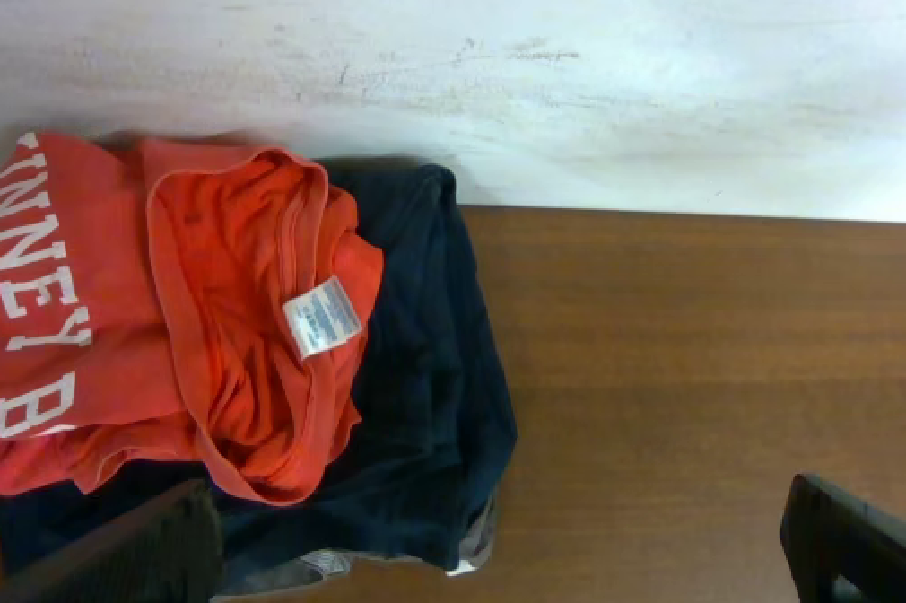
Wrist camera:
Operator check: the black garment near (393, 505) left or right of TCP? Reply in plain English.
The side of the gripper that the black garment near (393, 505) is on is the left.
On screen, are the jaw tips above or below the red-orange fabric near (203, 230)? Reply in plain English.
The jaw tips appear below the red-orange fabric near (203, 230) in the image.
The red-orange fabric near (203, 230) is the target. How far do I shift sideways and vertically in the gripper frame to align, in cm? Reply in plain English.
In the gripper's frame, pointing the fingers straight at the red-orange fabric near (203, 230) calls for a shift of 16.6 centimetres to the left and 3.2 centimetres down.
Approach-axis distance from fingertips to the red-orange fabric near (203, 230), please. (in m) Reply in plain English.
Measured along the approach axis, the fingertips are short of the red-orange fabric near (203, 230) by 0.232 metres.
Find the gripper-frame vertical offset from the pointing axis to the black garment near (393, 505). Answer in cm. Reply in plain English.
The gripper's vertical error to the black garment near (393, 505), expressed in its own frame, is 16.7 centimetres down.
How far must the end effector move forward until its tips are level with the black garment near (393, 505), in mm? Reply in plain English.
Moving straight along its axis, the tool tip reaches the level of the black garment near (393, 505) after 166 millimetres.
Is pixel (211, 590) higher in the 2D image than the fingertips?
No.
